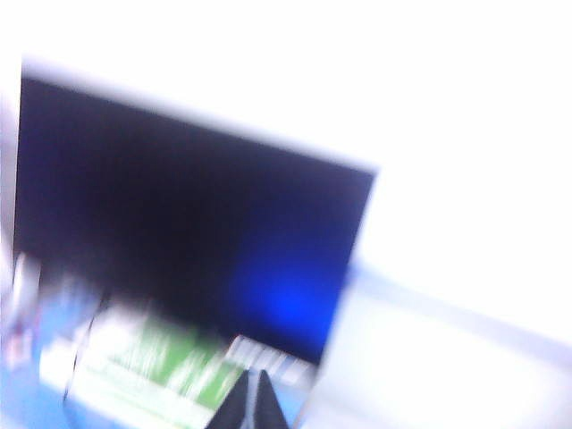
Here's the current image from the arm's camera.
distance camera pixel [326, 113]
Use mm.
529
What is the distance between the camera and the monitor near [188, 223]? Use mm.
558
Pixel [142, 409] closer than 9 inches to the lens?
no
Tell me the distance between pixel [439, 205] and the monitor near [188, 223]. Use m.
0.338
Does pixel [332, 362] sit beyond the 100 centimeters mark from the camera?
no
